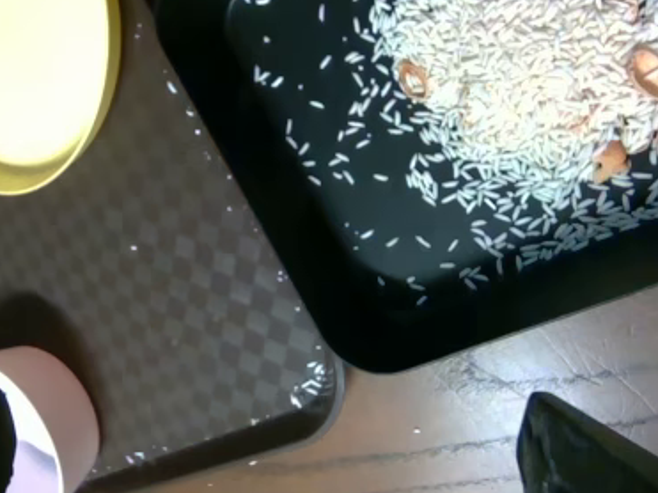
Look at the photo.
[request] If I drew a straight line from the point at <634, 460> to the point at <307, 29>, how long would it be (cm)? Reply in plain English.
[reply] 21.2 centimetres
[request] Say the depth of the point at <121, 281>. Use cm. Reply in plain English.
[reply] About 32.4 centimetres from the camera.
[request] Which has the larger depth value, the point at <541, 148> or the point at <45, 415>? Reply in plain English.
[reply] The point at <45, 415> is deeper.
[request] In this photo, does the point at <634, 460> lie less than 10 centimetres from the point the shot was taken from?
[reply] yes
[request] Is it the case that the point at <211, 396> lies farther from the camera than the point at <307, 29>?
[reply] yes
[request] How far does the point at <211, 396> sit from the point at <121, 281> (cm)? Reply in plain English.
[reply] I'd say 8.4 centimetres.
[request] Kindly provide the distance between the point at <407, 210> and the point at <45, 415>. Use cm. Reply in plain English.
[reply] Just about 23.7 centimetres.
